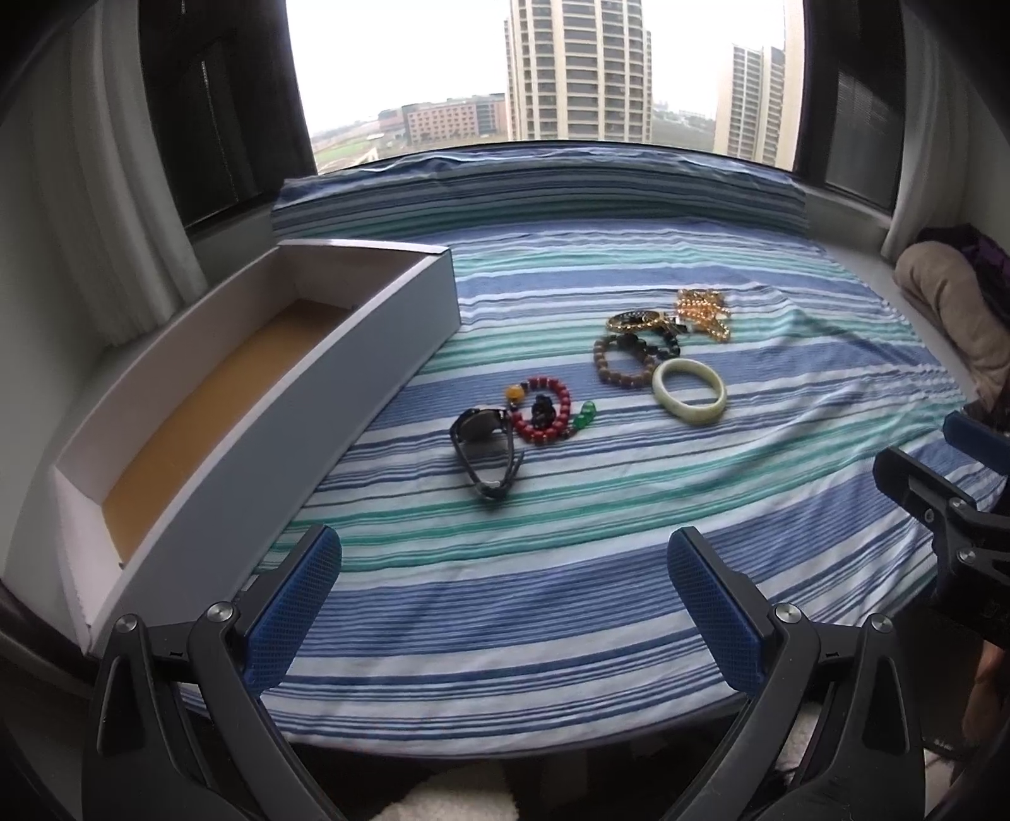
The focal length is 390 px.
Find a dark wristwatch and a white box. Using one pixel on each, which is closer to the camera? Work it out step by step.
Dark wristwatch: at (475, 425), depth ~ 31.6 cm
White box: at (201, 548), depth ~ 20.4 cm
Depths: 20.4 < 31.6
Answer: white box
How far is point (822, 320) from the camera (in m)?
0.414
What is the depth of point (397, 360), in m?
0.363
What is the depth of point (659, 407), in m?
0.346
